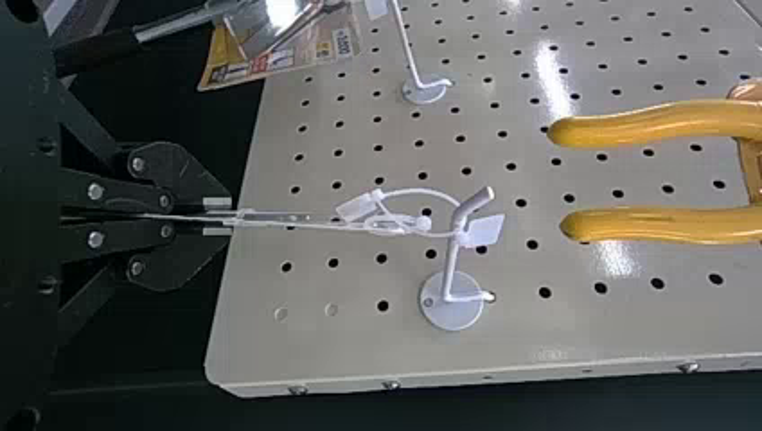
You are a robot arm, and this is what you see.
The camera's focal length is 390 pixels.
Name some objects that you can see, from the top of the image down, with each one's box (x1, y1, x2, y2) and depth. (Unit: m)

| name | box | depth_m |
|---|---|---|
| metal trowel | [54, 0, 347, 77] | 0.216 |
| white metal hook | [390, 0, 453, 104] | 0.301 |
| yellow handled pliers | [548, 79, 762, 244] | 0.134 |
| white metal hook | [419, 187, 494, 330] | 0.205 |

